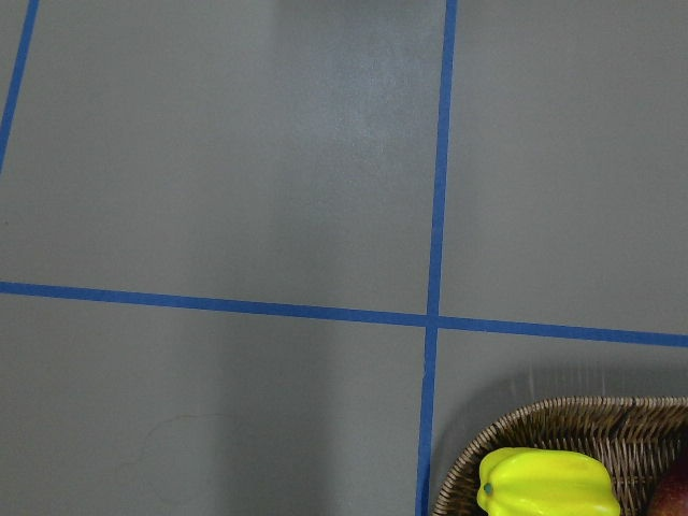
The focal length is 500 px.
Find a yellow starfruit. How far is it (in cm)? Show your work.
Position in the image: (524, 481)
Edge pixels: (481, 482), (611, 482)
Apparent size = 611 - 481 = 130 px
True size ≈ 9.2 cm
Distance from the camera = focal length · true size / apparent size = 500 · 9.2 / 130 = 35.4 cm
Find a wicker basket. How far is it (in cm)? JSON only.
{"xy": [634, 434], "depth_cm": 38.9}
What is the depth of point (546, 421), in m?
0.381
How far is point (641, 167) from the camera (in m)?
0.435
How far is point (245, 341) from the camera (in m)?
0.418
